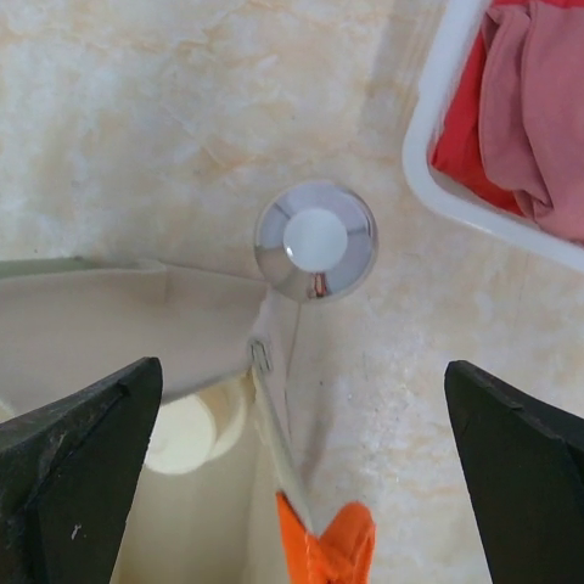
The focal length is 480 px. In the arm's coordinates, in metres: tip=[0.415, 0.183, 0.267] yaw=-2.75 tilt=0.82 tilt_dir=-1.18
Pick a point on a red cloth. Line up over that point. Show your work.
Red cloth: pixel (455, 155)
Where the gripper would land: (308, 303)
Offset right in the image ≈ 0.102 m
Offset up in the image ≈ 0.107 m
Image right, in the arm's axes = (cos(yaw), sin(yaw)) = (cos(-2.75), sin(-2.75)) = (-0.924, -0.382)
Image up, in the arm's axes = (-sin(yaw), cos(yaw)) = (0.382, -0.924)
Move = offset right · image right + offset up · image up = 0.102 · (-0.924, -0.382) + 0.107 · (0.382, -0.924) = (-0.053, -0.138) m
Target = tip + move = (0.415, 0.183) + (-0.053, -0.138) = (0.362, 0.045) m
Distance to move = √((-0.053)² + (-0.138)²) = 0.148 m
Lined up before the move (within 0.02 m)? 0.148 ≥ 0.02, so no
